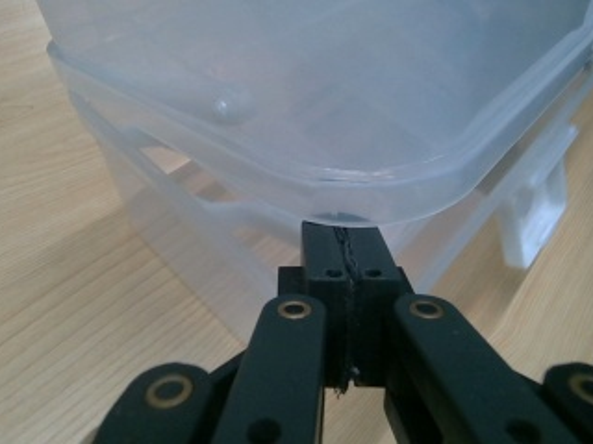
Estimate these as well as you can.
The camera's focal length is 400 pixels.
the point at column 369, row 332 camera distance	3 inches
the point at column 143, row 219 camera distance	9 inches
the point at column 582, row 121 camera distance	16 inches
